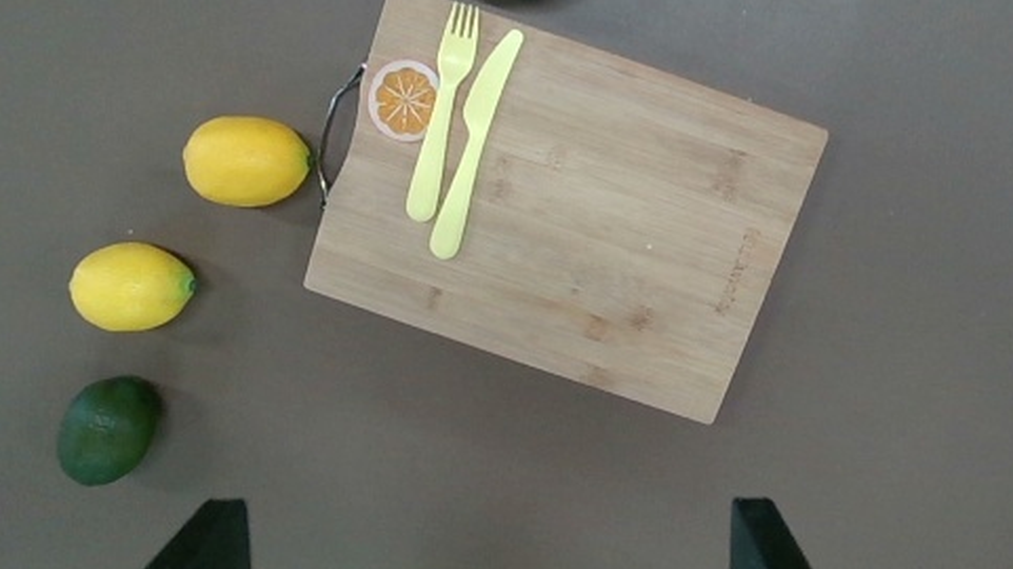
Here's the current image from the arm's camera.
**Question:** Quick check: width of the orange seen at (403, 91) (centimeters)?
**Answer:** roughly 4.6 centimeters

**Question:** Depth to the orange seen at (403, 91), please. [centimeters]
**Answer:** It's 58.5 centimeters away.

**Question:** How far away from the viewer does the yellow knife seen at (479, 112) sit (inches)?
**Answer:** About 23.0 inches from the camera.

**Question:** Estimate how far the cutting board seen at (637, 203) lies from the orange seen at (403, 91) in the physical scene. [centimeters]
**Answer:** Roughly 18.7 centimeters in a straight line.

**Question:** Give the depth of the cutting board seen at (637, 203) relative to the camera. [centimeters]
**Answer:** The cutting board seen at (637, 203) sits about 59.5 centimeters away.

